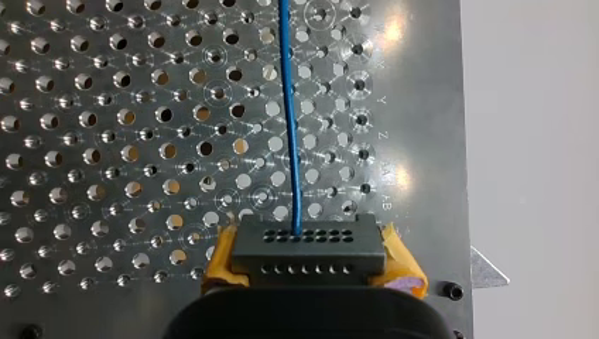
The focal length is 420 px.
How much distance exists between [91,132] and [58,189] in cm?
3.6

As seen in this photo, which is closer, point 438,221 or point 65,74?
point 65,74

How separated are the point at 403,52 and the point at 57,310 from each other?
0.24 metres

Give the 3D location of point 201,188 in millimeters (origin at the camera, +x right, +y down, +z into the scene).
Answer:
(-57, 4, 240)

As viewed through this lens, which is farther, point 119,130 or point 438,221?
point 438,221

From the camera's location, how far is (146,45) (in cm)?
23.2

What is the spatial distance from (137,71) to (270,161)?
8.7 centimetres

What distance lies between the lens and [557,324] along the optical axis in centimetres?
29.0

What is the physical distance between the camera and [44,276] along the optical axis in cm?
23.5

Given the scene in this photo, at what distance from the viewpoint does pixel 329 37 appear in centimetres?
24.1

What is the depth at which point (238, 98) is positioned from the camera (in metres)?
0.24

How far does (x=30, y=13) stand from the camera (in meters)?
0.23

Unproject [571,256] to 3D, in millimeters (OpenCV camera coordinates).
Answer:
(179, 50, 283)

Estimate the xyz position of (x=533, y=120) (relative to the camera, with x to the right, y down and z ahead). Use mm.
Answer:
(142, -37, 261)

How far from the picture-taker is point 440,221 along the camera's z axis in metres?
0.26

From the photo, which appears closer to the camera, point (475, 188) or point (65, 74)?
point (65, 74)

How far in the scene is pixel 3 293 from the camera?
9.20 inches

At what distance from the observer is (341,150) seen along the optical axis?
0.25 meters

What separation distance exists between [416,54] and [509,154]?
8.7 cm

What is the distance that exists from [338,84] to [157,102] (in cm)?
10.2

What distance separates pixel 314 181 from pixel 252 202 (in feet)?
0.12
